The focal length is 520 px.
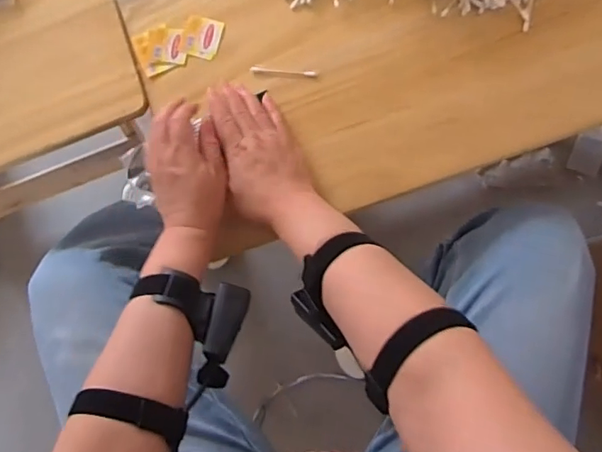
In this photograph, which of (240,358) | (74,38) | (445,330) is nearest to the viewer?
(445,330)

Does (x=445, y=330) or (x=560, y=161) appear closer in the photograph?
(x=445, y=330)

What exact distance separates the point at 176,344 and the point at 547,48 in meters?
0.482

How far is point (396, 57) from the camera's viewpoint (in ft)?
1.883

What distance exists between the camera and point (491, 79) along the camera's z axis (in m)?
0.568

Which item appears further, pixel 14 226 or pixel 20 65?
pixel 14 226

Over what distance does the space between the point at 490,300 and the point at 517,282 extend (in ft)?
0.103

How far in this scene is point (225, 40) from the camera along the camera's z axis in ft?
1.948

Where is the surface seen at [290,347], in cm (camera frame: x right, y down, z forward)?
(-2.2, 24.4, 105.9)

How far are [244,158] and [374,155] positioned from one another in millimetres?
139

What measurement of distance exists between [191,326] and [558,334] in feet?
1.171

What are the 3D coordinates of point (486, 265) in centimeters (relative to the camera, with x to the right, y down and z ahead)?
(19.7, 4.1, 57.3)

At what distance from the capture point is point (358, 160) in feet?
1.847

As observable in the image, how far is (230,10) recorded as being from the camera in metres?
0.593

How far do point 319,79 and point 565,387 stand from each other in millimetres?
403

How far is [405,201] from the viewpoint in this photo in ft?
3.670

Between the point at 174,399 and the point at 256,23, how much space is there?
412 millimetres

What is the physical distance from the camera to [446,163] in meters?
0.556

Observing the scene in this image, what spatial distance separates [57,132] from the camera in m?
0.608

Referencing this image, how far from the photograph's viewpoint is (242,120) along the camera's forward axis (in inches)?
21.48

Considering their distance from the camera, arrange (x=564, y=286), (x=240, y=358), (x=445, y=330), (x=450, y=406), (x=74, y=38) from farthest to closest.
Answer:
(x=240, y=358)
(x=74, y=38)
(x=564, y=286)
(x=445, y=330)
(x=450, y=406)

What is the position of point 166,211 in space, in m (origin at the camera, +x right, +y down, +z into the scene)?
(-0.136, -0.014, 0.522)
